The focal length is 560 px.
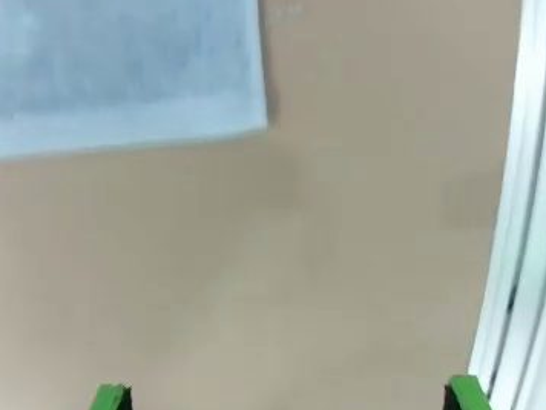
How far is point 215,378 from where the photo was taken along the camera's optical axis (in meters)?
0.31

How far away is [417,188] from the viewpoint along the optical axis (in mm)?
266

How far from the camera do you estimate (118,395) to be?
4.84 inches

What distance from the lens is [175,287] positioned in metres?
0.29

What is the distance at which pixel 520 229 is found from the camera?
16.25 inches

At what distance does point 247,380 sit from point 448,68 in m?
0.20

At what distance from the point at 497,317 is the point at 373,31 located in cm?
30.2

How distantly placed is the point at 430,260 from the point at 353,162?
0.07 meters

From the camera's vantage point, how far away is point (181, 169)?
10.58 inches

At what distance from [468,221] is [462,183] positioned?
21 mm

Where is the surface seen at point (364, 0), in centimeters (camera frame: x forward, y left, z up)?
(23.8, -4.1, 9.3)

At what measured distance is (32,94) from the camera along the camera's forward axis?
25.8 cm

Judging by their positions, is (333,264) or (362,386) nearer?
(333,264)

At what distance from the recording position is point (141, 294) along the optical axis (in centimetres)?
29.2

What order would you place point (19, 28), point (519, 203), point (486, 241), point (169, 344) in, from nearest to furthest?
point (19, 28)
point (486, 241)
point (169, 344)
point (519, 203)

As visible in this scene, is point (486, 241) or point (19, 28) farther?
point (486, 241)

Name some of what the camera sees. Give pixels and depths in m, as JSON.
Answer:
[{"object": "towel", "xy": [19, 0], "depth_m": 0.242}]

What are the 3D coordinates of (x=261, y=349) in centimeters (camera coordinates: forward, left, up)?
(30.1, 0.7, -8.0)
